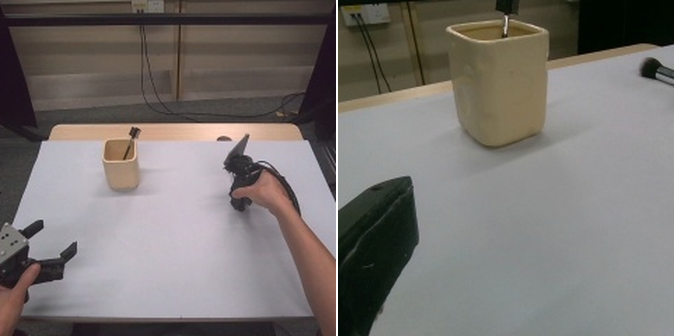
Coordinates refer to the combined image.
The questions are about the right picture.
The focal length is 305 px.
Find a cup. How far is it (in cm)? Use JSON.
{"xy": [499, 84], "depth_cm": 27.4}
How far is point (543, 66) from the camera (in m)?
0.293
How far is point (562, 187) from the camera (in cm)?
26.9
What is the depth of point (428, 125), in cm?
36.1
